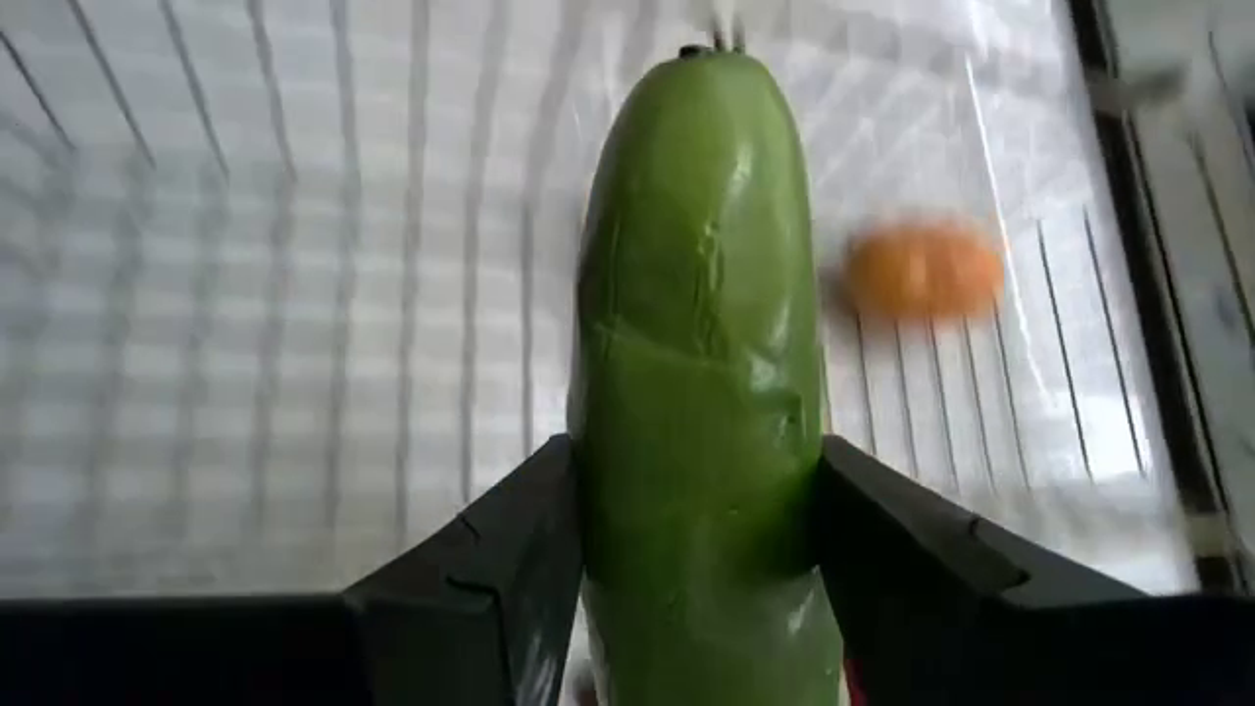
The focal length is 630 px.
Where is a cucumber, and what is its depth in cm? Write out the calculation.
Pixel: (699, 363)
Edges: (571, 391), (821, 374)
Span in the image = sqrt((821 - 571)^2 + (391 - 374)^2) = 251 px
True span: about 3.7 cm
Distance from the camera = focal length * true span / span in the image = 630 * 3.7 / 251 = 9.3 cm
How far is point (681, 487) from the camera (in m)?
0.09
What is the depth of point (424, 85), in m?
0.33
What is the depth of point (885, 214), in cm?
41.4
